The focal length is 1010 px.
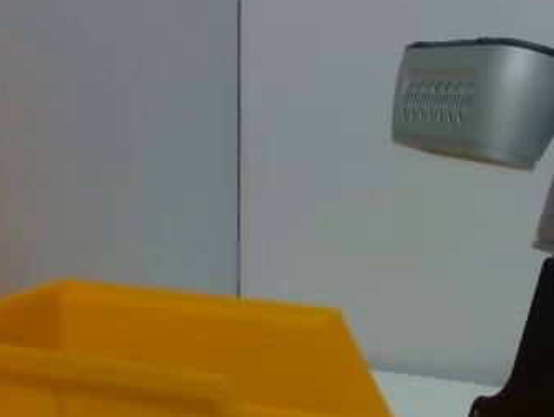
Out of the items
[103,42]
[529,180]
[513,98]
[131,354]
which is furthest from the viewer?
[529,180]

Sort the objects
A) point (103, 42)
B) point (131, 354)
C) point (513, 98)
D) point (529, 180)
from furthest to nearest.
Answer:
point (529, 180), point (103, 42), point (131, 354), point (513, 98)

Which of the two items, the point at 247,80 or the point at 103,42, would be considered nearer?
the point at 103,42

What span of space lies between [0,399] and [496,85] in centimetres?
26.8

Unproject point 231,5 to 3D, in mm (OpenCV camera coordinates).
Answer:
(-37, -166, 845)

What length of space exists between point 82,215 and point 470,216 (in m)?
0.320

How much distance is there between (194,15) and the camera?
31.06 inches

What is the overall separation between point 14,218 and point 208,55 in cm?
26.7

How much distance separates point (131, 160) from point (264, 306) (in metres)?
0.204

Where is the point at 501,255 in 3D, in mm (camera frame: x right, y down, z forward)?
(181, 37, 807)

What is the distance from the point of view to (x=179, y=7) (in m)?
0.769

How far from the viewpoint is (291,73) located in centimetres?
85.0

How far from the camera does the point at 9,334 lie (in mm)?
561

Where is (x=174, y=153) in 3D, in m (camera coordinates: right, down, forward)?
(-0.077, -0.041, 0.774)

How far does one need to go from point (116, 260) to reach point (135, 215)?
0.127 feet

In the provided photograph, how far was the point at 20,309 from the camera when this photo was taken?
22.53 inches

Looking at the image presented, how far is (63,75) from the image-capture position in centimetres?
64.0

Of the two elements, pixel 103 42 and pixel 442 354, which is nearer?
pixel 103 42

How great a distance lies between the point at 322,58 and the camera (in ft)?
2.753

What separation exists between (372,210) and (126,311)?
0.999 ft

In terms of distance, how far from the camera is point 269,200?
0.870m

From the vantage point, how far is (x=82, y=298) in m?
0.605

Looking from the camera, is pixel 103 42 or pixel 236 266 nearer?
pixel 103 42
